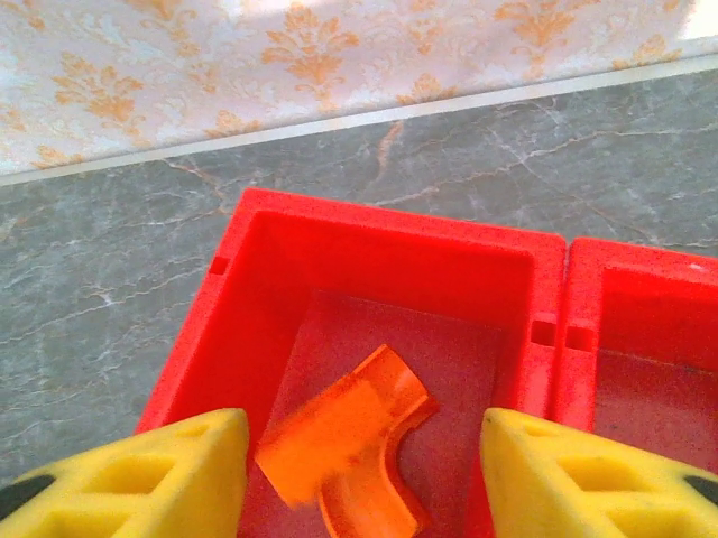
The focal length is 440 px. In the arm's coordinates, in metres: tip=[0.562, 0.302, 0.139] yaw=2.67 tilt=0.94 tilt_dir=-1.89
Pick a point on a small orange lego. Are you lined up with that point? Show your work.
Small orange lego: at (330, 454)
Where the gripper would land if lowered straight down: (415, 459)
Gap right in the picture: about -0.025 m
Gap up in the picture: about -0.001 m
Picture right, in the arm's axes = (cos(yaw), sin(yaw)) = (cos(2.67), sin(2.67)) = (-0.891, 0.454)
Picture up, in the arm's axes = (-sin(yaw), cos(yaw)) = (-0.454, -0.891)
Move = gap right * picture right + gap up * picture up = -0.025 * (-0.891, 0.454) + (-0.001) * (-0.454, -0.891) = (0.023, -0.010) m
Goal = tip + move = (0.562, 0.302) + (0.023, -0.010) = (0.585, 0.292) m
Distance to move = sqrt(0.023^2 + (-0.010)^2) = 0.025 m
Lined up (within 0.02 m)? 0.025 >= 0.02, so no
